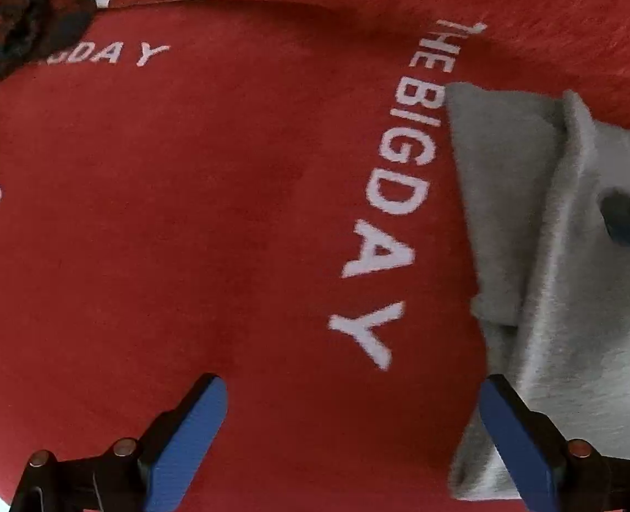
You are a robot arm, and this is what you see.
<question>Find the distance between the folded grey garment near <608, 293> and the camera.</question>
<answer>13.4 centimeters.</answer>
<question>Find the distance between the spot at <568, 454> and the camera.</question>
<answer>5.6 centimeters.</answer>
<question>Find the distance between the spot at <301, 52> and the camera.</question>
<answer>20.9 centimeters.</answer>
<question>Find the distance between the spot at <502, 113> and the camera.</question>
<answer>17.1 centimeters.</answer>
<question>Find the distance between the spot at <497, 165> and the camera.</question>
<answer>16.2 centimeters.</answer>
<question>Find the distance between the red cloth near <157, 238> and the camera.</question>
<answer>16.5 centimeters.</answer>
